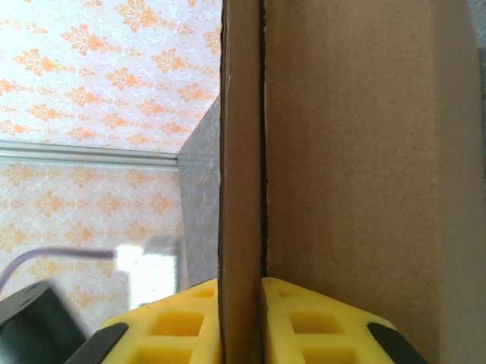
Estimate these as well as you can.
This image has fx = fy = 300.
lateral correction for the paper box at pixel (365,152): right
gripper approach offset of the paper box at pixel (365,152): 1.8 centimeters
